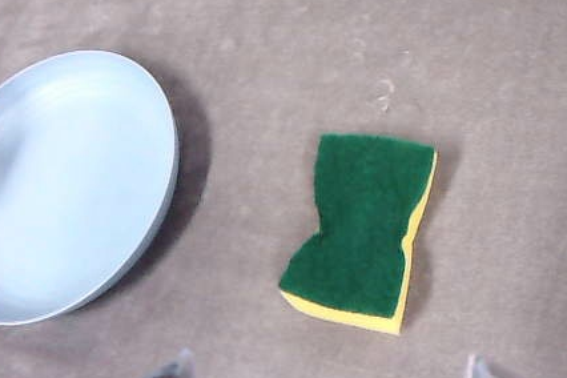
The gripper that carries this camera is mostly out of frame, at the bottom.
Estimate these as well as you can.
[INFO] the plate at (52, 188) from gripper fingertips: 36.0 centimetres
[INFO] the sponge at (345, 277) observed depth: 31.1 centimetres
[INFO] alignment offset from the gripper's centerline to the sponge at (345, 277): right: 0.6 centimetres; down: 5.0 centimetres
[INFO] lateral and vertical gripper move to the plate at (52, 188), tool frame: left: 19.7 centimetres; down: 3.7 centimetres
